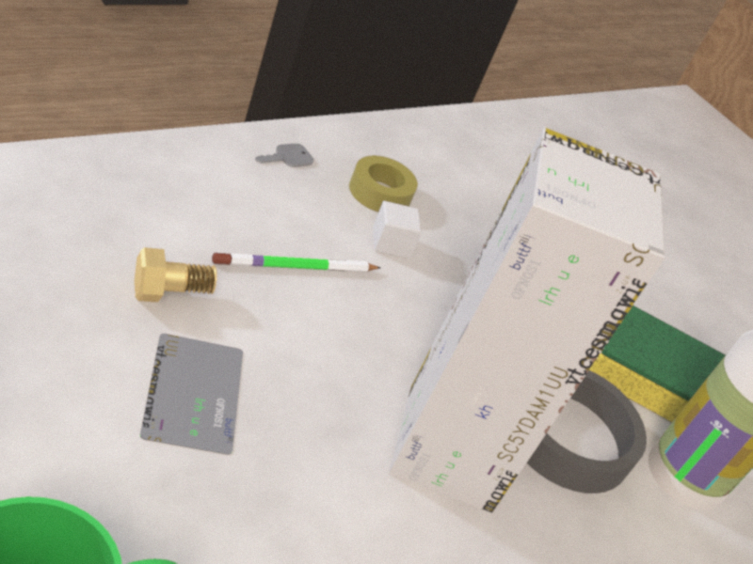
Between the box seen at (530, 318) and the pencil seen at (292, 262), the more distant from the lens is the pencil.
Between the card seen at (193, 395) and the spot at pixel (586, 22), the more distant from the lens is the spot at pixel (586, 22).
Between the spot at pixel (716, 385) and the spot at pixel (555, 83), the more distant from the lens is the spot at pixel (555, 83).
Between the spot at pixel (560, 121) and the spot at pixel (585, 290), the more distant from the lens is the spot at pixel (560, 121).
